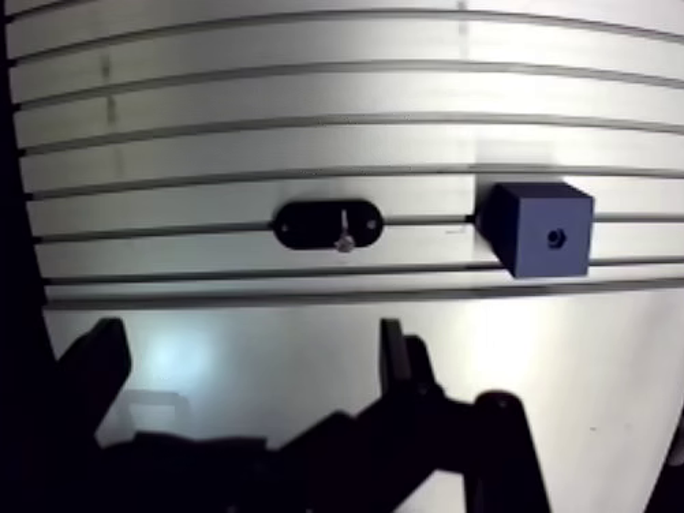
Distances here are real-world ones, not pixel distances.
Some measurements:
est. distance the spot at (152, 386) to the spot at (610, 315) ... 52 cm.
est. distance the spot at (286, 77) to the spot at (625, 236) ... 39 cm.
est. distance the spot at (240, 68) to the spot at (507, 378) ... 43 cm.
the spot at (240, 68) distance from lens ... 46 cm.
depth to the spot at (152, 386) ... 56 cm.
distance camera to the spot at (317, 310) ... 52 cm.
